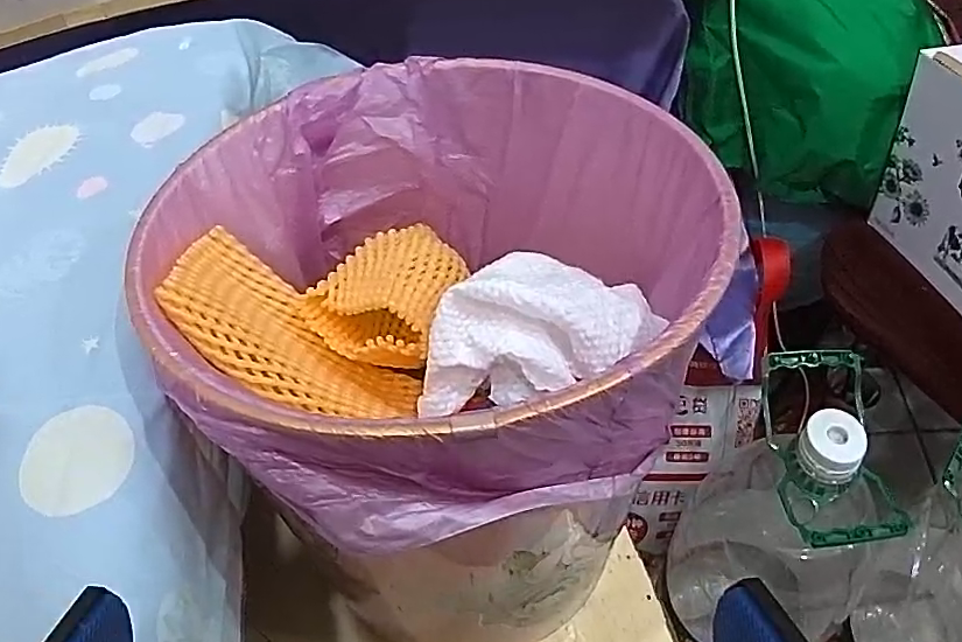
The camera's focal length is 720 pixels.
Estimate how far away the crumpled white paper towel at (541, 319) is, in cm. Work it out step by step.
Actual size ~ 9.4 cm
Edge pixels: (427, 359), (637, 286)
Size in pixels = sqrt((637 - 427)**2 + (359 - 286)**2) = 222 px
Depth = focal length * actual size / size in pixels = 720 * 9.4 / 222 = 30.5 cm
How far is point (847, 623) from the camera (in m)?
0.663
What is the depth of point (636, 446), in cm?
24.3
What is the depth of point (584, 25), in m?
0.604
